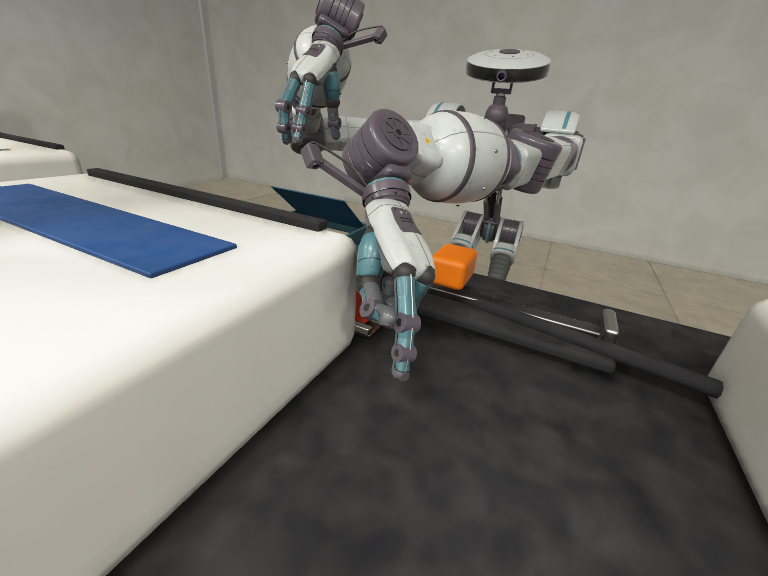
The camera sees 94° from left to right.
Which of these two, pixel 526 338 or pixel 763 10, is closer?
pixel 526 338

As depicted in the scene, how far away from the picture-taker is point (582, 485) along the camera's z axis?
347 millimetres

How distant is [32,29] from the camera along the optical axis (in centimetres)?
329.5

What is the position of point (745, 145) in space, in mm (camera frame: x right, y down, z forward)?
(2989, -1178, 2943)

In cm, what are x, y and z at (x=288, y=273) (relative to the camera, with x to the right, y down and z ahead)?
(-9.3, -1.4, 34.7)

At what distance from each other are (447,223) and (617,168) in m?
1.737

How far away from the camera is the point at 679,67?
9.669 ft

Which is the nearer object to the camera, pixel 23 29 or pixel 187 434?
pixel 187 434

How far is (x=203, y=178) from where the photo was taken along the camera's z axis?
524.6cm

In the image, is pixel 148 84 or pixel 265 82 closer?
pixel 148 84

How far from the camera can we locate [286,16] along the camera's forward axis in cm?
429.3

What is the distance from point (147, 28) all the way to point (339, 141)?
467.5 cm

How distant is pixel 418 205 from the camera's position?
443.2 centimetres

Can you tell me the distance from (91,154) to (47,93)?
0.626 m

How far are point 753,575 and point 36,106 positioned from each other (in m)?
5.241

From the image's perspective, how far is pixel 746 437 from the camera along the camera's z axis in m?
0.365

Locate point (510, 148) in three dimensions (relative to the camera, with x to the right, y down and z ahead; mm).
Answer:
(207, -229, 584)

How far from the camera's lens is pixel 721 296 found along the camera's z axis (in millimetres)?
2898

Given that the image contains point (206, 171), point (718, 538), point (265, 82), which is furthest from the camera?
point (206, 171)

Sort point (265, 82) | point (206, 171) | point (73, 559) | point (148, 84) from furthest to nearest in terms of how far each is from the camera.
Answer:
point (206, 171) → point (265, 82) → point (148, 84) → point (73, 559)

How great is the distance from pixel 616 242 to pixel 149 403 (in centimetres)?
425.1

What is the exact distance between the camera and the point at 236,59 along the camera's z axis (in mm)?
4831

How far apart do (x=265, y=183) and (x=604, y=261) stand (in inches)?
181.05
